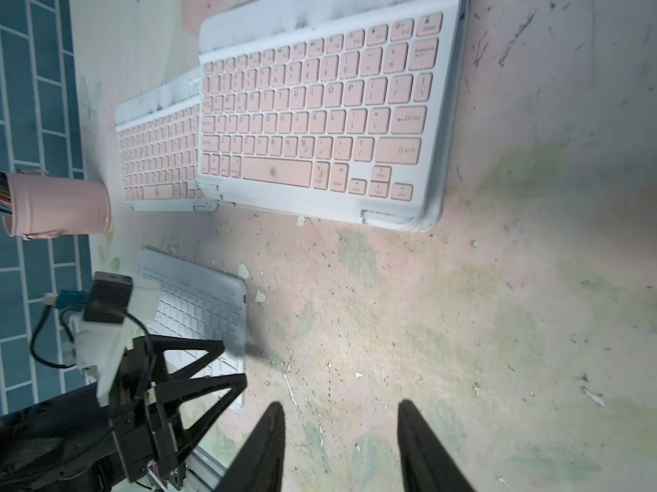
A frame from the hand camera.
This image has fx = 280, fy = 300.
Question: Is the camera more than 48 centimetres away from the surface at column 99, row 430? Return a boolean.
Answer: false

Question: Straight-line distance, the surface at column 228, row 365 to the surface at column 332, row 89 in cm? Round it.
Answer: around 30 centimetres

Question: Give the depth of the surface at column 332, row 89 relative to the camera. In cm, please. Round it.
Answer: around 19 centimetres

